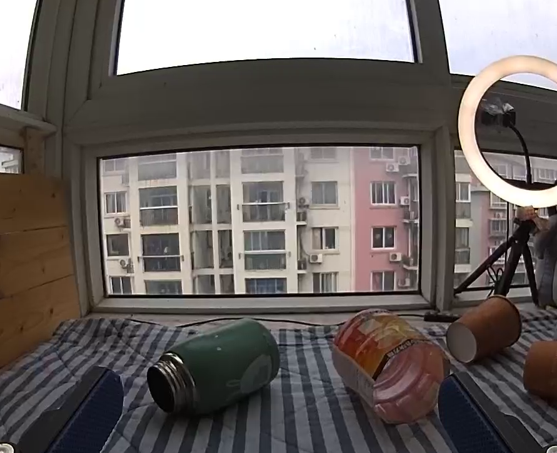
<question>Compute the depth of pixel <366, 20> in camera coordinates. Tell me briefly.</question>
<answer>In this image, the depth of pixel <366, 20> is roughly 25.9 inches.</answer>
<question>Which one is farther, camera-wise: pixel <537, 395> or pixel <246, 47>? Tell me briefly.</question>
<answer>Of pixel <537, 395> and pixel <246, 47>, the more remote from the camera is pixel <246, 47>.</answer>
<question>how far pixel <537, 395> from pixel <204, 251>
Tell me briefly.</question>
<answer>The 3D distance between pixel <537, 395> and pixel <204, 251> comes to 24.2 inches.</answer>
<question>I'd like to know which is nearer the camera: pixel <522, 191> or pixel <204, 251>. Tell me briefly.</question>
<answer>Pixel <522, 191> and pixel <204, 251> differ in depth, and the closer of them is pixel <522, 191>.</answer>
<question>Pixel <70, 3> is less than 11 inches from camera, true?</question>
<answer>No.</answer>
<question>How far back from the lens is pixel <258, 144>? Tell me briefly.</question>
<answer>The estimated depth of pixel <258, 144> from the camera is 27.2 inches.</answer>
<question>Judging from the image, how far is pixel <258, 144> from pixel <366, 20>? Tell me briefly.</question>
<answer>Pixel <258, 144> and pixel <366, 20> sit about 12.8 inches from each other.</answer>
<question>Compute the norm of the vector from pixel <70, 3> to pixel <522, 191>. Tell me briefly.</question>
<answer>The estimated distance from pixel <522, 191> to pixel <70, 3> is 37.6 inches.</answer>
